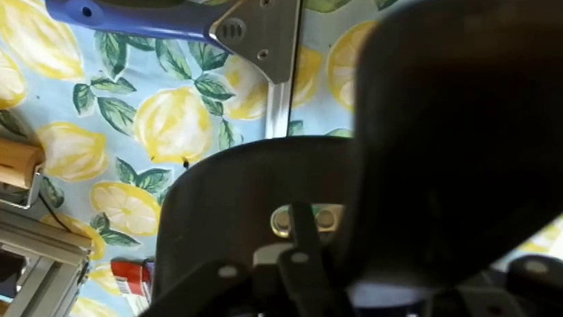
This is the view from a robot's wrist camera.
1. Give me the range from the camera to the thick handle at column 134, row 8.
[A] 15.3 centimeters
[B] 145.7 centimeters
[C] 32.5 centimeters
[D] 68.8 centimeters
C
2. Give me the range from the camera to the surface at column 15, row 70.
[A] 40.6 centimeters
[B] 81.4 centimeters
A
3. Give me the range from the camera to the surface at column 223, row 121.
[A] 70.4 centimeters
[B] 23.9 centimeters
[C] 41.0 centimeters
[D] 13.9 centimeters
C
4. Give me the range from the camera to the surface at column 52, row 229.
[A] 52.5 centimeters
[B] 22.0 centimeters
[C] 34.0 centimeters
A
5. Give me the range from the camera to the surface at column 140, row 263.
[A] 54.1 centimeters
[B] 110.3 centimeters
A
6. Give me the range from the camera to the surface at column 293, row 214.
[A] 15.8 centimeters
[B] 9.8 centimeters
A
